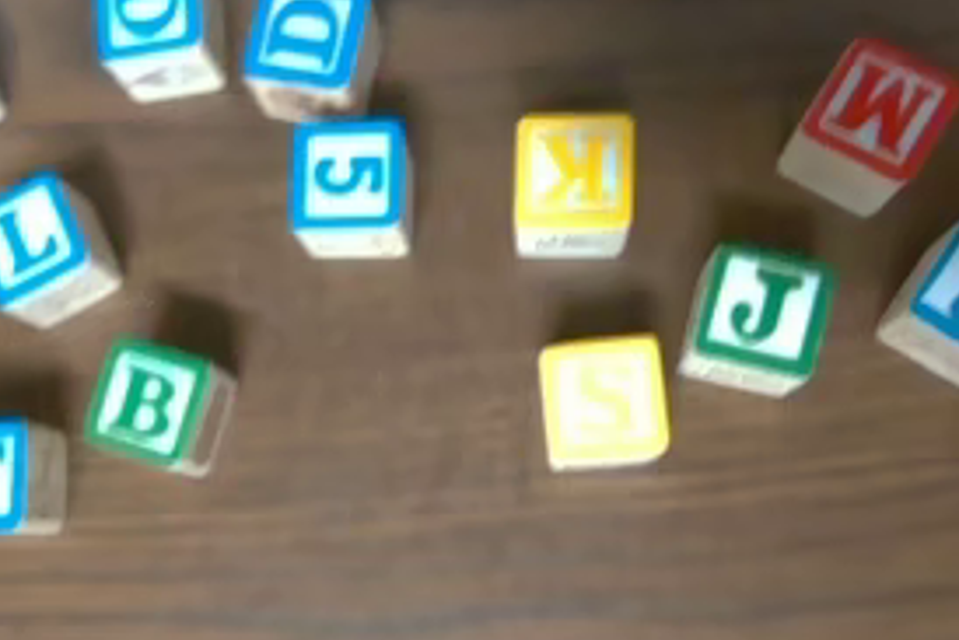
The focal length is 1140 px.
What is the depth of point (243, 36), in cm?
34.8
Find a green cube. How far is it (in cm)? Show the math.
Location: (764, 292)
Opposite edges: (693, 306), (819, 335)
Size in pixels = sqrt((819 - 693)^2 + (335 - 306)^2) = 129 px
True size: about 3.2 cm
Distance from the camera = focal length * true size / size in pixels = 1140 * 3.2 / 129 = 28.3 cm
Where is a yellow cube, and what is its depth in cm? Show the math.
Location: (572, 145)
Opposite edges: (574, 117), (574, 257)
Size in pixels = 257 - 117 = 140 px
True size: about 3.6 cm
Distance from the camera = focal length * true size / size in pixels = 1140 * 3.6 / 140 = 29.3 cm
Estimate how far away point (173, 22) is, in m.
0.319
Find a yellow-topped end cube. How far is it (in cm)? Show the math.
Location: (603, 382)
Opposite edges: (598, 342), (611, 467)
Size in pixels = sqrt((611 - 598)^2 + (467 - 342)^2) = 126 px
True size: about 3.2 cm
Distance from the camera = focal length * true size / size in pixels = 1140 * 3.2 / 126 = 29.0 cm
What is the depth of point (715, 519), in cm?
31.3
